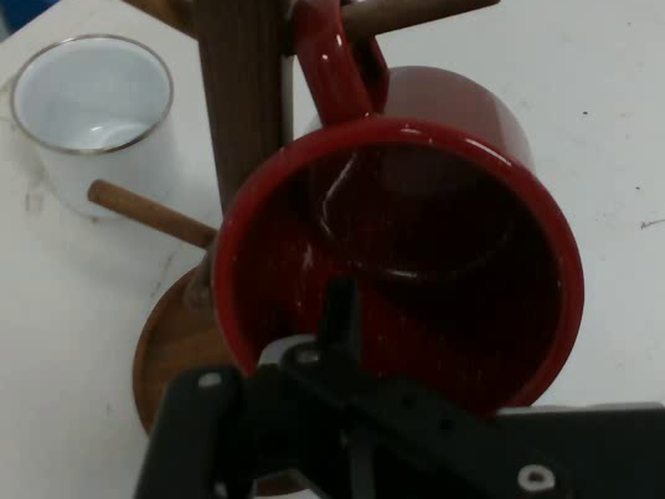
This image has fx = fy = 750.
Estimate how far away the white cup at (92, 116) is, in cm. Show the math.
True size ≈ 10.3 cm
Opposite edges: (89, 35), (96, 216)
Size in the image = √((96 - 89)² + (216 - 35)²) = 181 px
Distance = focal length · true size / size in the image = 750 · 10.3 / 181 = 42.7 cm
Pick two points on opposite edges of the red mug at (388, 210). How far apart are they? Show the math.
True size ≈ 8.7 cm
Opposite edges: (258, 168), (582, 274)
Size in the image = √((582 - 258)² + (274 - 168)²) = 341 px
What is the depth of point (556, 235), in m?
0.189
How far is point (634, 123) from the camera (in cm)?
55.7
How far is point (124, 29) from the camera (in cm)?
53.7
